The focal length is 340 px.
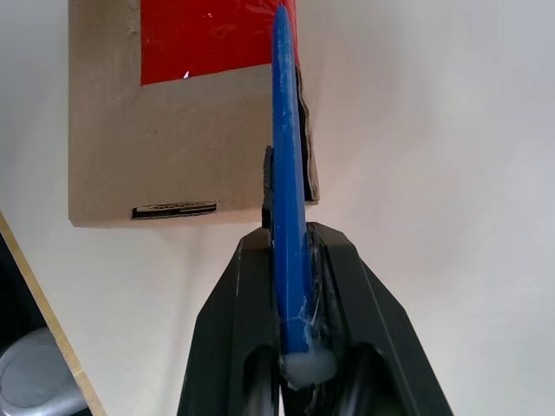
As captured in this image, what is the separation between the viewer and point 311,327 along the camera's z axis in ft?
0.208

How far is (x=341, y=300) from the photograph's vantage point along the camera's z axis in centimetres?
6.2

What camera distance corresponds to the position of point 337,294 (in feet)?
0.208

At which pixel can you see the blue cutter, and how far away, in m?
(289, 164), 0.075 m

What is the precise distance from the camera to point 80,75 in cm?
14.6

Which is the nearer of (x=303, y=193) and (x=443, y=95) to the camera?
(x=303, y=193)

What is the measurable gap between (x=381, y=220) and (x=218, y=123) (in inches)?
3.93

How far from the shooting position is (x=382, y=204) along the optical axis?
0.180 metres

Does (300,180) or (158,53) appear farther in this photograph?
(158,53)

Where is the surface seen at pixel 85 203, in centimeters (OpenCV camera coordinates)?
(-7.7, -0.1, 14.0)

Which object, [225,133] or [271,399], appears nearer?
[271,399]

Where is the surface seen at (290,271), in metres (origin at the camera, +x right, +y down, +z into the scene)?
(0.004, 0.012, 0.065)

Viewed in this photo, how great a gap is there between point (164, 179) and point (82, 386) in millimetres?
148

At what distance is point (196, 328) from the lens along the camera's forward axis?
61 millimetres

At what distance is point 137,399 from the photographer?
197 mm

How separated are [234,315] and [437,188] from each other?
15.2cm

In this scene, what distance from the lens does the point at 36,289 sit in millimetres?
210

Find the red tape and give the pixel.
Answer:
(209, 35)
